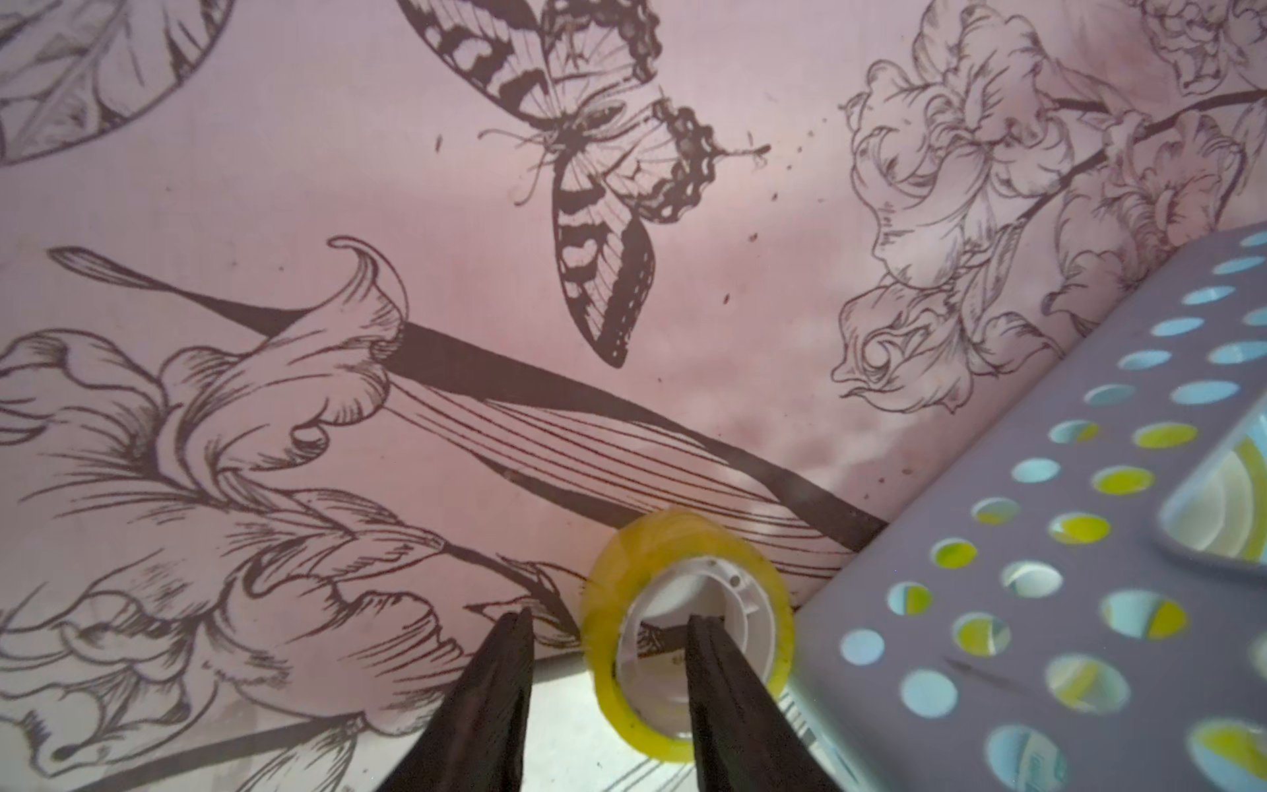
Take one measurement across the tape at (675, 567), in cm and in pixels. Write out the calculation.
Actual size ≈ 4.4 cm
Opposite edges: (595, 690), (768, 561)
Apparent size = √((768 − 595)² + (690 − 561)²) = 216 px
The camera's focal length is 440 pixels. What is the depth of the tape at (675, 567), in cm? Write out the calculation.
Depth = focal length × actual size ÷ apparent size = 440 × 4.4 ÷ 216 = 9.0 cm
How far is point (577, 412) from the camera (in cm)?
10.4
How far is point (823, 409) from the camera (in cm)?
11.8
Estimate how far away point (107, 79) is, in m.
0.08
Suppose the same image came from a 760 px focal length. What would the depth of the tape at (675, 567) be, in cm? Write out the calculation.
Depth = focal length × actual size ÷ apparent size = 760 × 4.4 ÷ 216 = 15.5 cm
